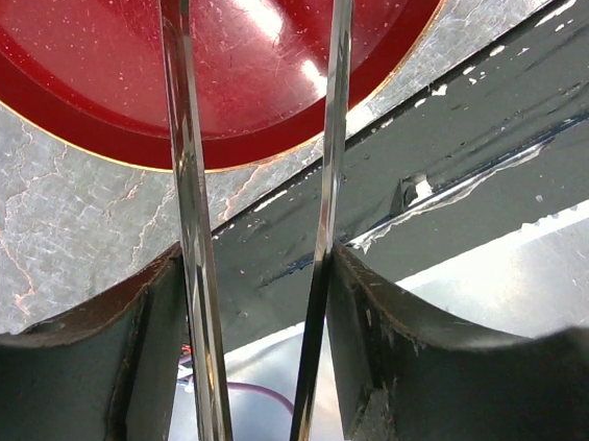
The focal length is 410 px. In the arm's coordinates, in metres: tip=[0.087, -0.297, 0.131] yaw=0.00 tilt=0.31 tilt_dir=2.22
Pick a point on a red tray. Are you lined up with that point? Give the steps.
Red tray: at (59, 38)
Spot straight below the gripper: (256, 249)
Error right in the picture ~ -0.143 m
Error up in the picture ~ 0.039 m
Picture right, in the arm's axes = (cos(yaw), sin(yaw)) = (cos(0.00), sin(0.00)) = (1.000, 0.000)
Picture up, in the arm's axes = (-sin(yaw), cos(yaw)) = (0.000, 1.000)
Move = error right * picture right + error up * picture up = -0.143 * (1.000, 0.000) + 0.039 * (0.000, 1.000) = (-0.143, 0.039) m
Goal = tip + move = (0.087, -0.297) + (-0.143, 0.039) = (-0.056, -0.258) m
Distance to move = sqrt((-0.143)**2 + 0.039**2) = 0.148 m
Lined up (within 0.02 m)? 0.148 >= 0.02, so no
